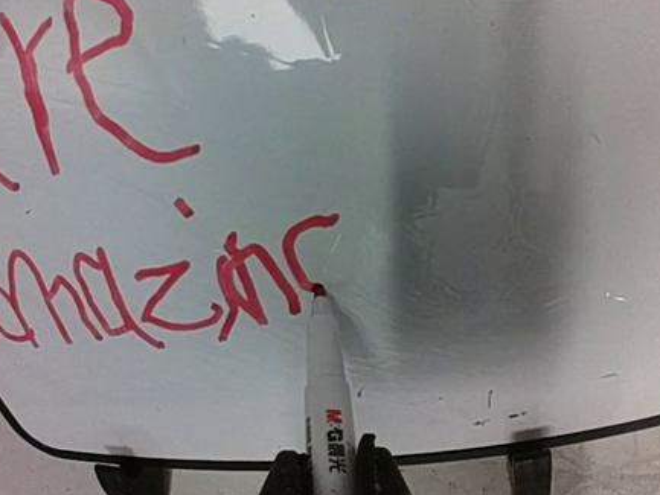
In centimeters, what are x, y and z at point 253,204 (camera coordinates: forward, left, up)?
(13.1, 1.9, 1.1)

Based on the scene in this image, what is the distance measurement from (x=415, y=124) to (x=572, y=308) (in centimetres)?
7.0

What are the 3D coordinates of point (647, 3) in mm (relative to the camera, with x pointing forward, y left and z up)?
(93, -71, 53)

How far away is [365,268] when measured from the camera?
13.7cm

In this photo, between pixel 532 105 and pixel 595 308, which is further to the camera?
pixel 595 308

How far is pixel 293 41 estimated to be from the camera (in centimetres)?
10.9

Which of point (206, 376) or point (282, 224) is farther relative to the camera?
point (206, 376)

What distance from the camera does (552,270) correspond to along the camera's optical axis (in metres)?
0.131

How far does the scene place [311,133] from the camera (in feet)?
0.392

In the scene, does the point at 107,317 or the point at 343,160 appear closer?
the point at 343,160

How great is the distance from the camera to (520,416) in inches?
6.27

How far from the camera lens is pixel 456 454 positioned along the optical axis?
0.171 meters

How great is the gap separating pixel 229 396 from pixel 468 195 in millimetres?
101

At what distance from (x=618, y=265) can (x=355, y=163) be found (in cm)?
7.7

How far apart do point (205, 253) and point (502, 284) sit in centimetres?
8.0

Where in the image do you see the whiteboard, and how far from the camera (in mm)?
[587,70], 104 mm

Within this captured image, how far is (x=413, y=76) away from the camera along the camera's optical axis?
11.0 centimetres

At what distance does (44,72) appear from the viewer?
0.117 meters
